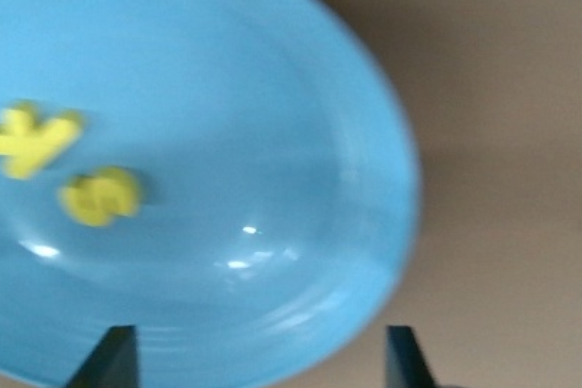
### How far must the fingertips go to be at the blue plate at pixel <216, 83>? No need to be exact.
The distance separating the blue plate at pixel <216, 83> from the fingertips is 3 in.

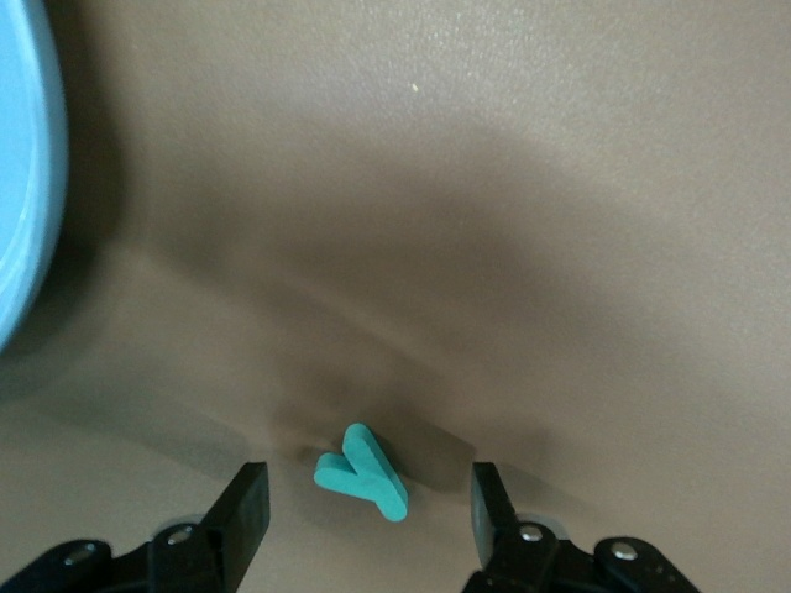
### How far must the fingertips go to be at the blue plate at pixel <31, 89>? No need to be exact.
The distance separating the blue plate at pixel <31, 89> from the fingertips is 6 in.

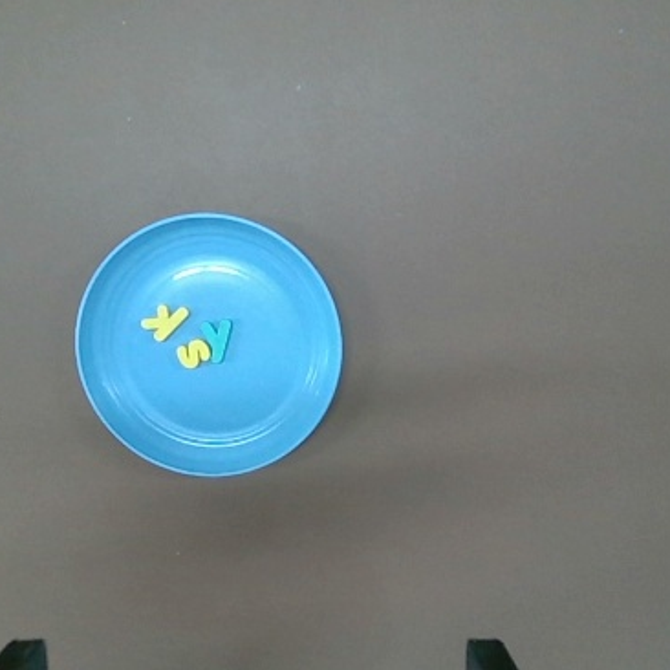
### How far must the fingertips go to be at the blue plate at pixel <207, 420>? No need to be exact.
The distance separating the blue plate at pixel <207, 420> from the fingertips is 16 in.

